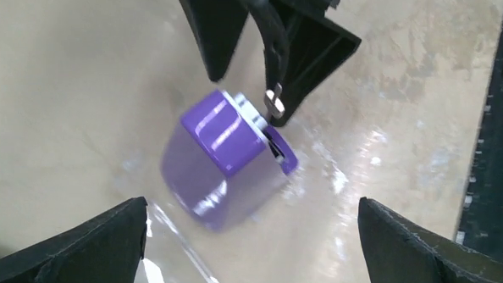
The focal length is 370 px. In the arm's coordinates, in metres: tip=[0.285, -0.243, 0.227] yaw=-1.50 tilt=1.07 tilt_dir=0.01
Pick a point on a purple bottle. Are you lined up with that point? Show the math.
Purple bottle: pixel (229, 163)
Where the gripper would land, going straight down: (232, 222)
Offset right in the image ~ -0.008 m
Offset up in the image ~ 0.022 m
Image right, in the arm's axes = (cos(yaw), sin(yaw)) = (cos(-1.50), sin(-1.50)) = (0.071, -0.997)
Image up, in the arm's axes = (-sin(yaw), cos(yaw)) = (0.997, 0.071)
Move = offset right * image right + offset up * image up = -0.008 * (0.071, -0.997) + 0.022 * (0.997, 0.071) = (0.021, 0.010) m
New position = tip + move = (0.285, -0.243) + (0.021, 0.010) = (0.306, -0.233) m
Length of the move = sqrt(0.021**2 + 0.010**2) = 0.023 m
Lined up (within 0.02 m)? 0.023 >= 0.02, so no
